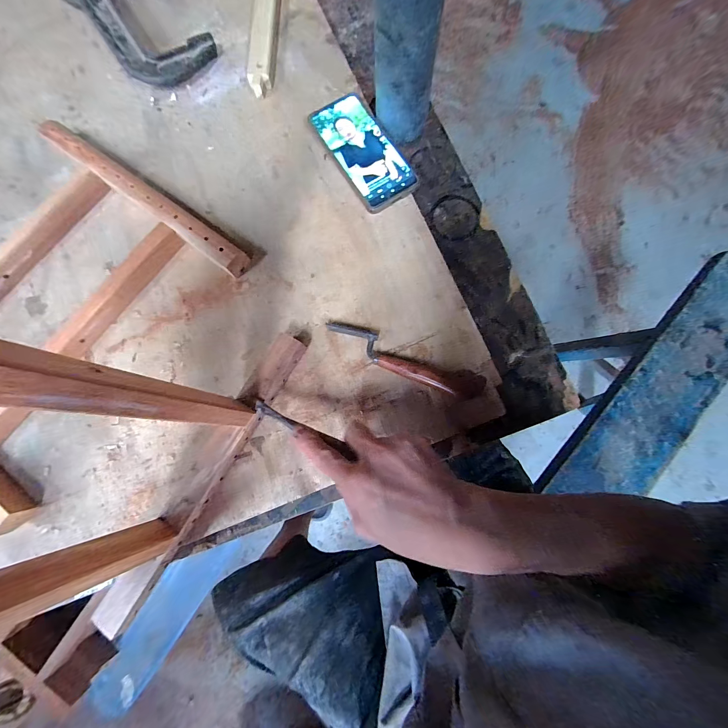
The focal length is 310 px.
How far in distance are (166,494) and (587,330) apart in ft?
4.074

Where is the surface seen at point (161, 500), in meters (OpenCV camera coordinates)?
(-0.223, 0.151, 0.341)

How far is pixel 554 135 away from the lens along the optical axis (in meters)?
1.198

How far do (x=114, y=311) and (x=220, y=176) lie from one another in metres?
0.219

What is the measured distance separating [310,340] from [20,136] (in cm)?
50.3

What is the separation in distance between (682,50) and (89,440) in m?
2.106

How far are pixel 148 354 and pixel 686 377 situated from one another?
2.909ft

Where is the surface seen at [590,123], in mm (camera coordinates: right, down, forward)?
(953, -1014, 1306)

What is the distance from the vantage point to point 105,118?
1.411 feet

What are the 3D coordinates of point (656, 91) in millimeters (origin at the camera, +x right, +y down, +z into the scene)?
(1073, -1001, 1140)

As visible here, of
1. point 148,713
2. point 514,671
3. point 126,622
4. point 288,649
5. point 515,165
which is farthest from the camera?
point 515,165

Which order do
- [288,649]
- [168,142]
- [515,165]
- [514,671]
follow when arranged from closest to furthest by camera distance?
[514,671]
[168,142]
[288,649]
[515,165]

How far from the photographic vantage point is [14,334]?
0.377 meters

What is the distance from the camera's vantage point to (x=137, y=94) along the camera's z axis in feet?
1.432

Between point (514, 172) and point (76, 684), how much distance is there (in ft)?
6.680

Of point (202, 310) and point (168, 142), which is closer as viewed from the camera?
point (202, 310)

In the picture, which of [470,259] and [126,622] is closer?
[126,622]

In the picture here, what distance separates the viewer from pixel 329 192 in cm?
40.6

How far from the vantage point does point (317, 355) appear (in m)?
0.368

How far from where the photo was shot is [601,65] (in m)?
1.255

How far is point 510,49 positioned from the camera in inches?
50.61

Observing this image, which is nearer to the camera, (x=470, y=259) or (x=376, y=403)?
(x=376, y=403)

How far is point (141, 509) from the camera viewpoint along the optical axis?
33.8cm
